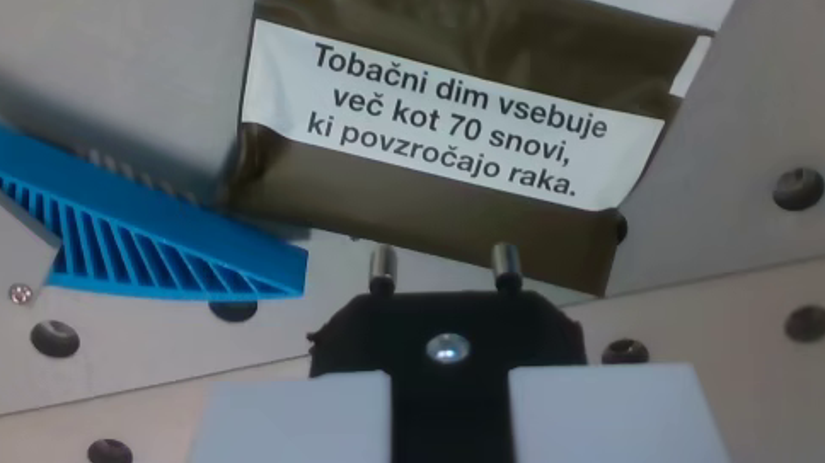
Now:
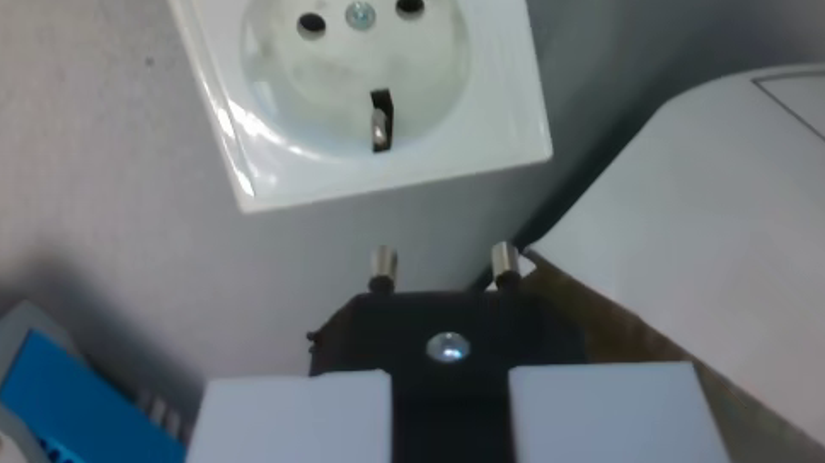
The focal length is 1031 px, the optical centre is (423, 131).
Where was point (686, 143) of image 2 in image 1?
out of view
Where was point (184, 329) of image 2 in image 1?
[81, 85]
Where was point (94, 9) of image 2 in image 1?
out of view
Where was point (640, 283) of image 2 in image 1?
out of view
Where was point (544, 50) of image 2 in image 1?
out of view
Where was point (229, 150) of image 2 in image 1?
out of view
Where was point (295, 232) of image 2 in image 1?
out of view
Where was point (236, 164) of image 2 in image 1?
out of view
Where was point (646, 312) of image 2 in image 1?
out of view
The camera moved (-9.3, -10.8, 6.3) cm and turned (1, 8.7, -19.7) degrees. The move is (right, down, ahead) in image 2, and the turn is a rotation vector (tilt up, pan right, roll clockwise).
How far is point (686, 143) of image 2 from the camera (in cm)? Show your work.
Match in image 1: out of view, so can't triangulate
Depth by eye ≈ 22.6 cm
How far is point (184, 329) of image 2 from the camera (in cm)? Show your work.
Match in image 1: (81, 85)
Lens distortion: small
Corrected for the turn = (81, 85) rotated by (-1, -8.7, 19.7) degrees = (-64, -47)
Disparity in y = -47 - 329 = -376 px
Pixels from centre = -47 - 131 = -178 px
Depth = (focal length · move down - pixels from centre · move ahead) / disparity = (1031 · (-10.8) - (-178) · 6.3) / (-376) = (-11134.8 - (-1121.4)) / (-376) = -10013.4 / (-376) = 26.6 cm
